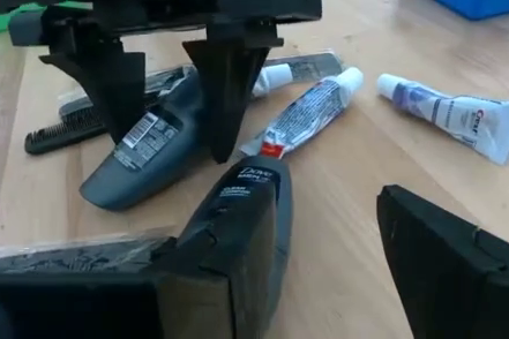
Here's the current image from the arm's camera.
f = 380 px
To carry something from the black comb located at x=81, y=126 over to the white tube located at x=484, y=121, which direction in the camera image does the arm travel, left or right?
Right
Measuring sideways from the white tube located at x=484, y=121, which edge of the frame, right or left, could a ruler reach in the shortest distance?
Right
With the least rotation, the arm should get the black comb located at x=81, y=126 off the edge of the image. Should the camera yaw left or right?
Right
